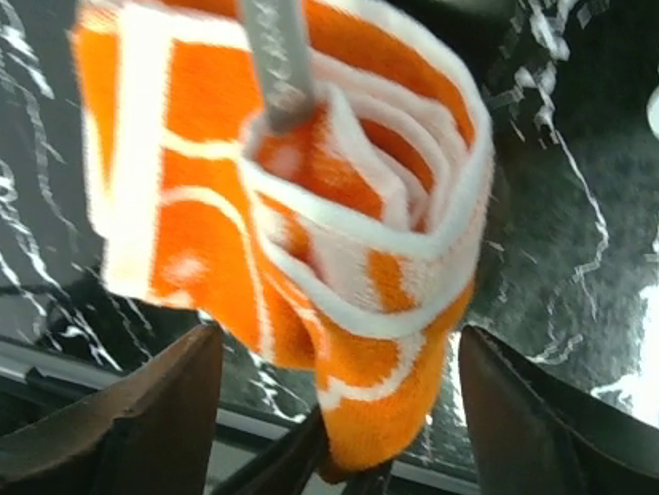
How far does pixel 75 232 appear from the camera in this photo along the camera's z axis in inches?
11.59

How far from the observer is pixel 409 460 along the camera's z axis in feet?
0.969

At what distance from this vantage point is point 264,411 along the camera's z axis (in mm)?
325

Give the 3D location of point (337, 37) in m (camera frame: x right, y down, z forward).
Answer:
(0.002, -0.054, 0.162)

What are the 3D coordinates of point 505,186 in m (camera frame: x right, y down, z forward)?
(0.050, -0.018, 0.178)

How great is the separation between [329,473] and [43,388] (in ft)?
0.999

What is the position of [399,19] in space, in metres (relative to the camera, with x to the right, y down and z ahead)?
(0.018, -0.057, 0.156)

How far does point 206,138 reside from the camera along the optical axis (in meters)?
0.195

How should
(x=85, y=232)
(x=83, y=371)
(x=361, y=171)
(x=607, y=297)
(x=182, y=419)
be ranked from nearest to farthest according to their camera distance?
(x=182, y=419) → (x=361, y=171) → (x=607, y=297) → (x=85, y=232) → (x=83, y=371)

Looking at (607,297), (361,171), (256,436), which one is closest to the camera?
(361,171)

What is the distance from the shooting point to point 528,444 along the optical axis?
0.094 meters

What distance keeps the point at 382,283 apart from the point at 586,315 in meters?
0.088

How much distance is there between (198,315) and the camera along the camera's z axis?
0.963 feet

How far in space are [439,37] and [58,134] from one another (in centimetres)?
16.7

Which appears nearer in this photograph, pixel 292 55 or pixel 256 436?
pixel 292 55

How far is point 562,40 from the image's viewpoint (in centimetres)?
14.7

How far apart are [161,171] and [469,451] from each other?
0.172 meters

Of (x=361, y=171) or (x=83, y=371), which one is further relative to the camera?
(x=83, y=371)

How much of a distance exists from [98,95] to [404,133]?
102 mm

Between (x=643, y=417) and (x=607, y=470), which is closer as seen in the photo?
(x=607, y=470)

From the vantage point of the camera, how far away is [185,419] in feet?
0.380

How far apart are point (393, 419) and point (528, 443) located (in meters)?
0.086

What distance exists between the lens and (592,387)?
0.694 feet
